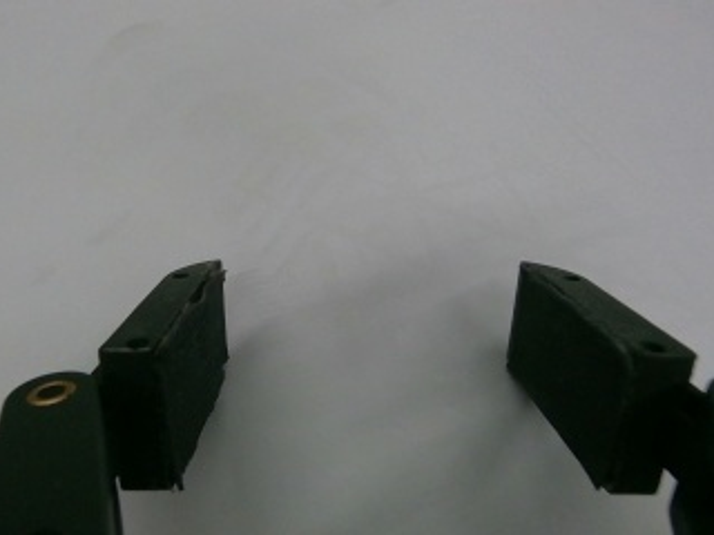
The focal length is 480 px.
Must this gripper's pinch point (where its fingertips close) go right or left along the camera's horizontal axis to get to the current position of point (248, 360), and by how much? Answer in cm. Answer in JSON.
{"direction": "left", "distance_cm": 2.6}

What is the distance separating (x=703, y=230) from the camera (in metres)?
0.13

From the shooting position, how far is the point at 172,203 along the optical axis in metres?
0.13

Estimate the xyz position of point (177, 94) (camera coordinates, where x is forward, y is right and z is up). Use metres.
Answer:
(0.153, -0.059, 0.057)

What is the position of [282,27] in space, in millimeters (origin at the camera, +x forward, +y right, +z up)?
(172, -27, 87)

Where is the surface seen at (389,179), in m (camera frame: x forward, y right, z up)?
(0.137, 0.009, 0.025)

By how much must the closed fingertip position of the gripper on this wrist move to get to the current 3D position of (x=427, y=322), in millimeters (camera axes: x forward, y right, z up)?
(2, 14, -6)

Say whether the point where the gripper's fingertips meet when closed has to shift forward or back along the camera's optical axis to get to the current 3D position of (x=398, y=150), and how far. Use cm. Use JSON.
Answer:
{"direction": "forward", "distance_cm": 3.0}

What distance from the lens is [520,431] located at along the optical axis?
0.10 m

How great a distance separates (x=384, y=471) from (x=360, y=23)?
0.495 feet

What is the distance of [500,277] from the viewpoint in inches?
4.78

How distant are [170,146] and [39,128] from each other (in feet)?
0.15

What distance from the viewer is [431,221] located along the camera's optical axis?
12.9 centimetres

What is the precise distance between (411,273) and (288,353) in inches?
1.42

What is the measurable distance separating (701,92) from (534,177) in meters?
0.07

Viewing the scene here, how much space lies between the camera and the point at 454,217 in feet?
0.43

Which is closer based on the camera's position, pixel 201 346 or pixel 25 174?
pixel 201 346

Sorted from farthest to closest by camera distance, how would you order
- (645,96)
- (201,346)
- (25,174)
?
(645,96), (25,174), (201,346)

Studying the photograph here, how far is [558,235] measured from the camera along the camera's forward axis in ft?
0.42

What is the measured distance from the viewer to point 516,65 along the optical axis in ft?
0.54

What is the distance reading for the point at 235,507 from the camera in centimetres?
9.2

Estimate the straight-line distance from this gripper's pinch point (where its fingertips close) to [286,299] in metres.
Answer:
0.02

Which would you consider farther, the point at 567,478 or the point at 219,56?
the point at 219,56

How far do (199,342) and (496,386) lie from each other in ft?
0.21

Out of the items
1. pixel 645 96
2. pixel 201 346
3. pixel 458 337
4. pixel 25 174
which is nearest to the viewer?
pixel 201 346

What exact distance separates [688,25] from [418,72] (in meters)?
0.10

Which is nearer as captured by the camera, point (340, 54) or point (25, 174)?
point (25, 174)
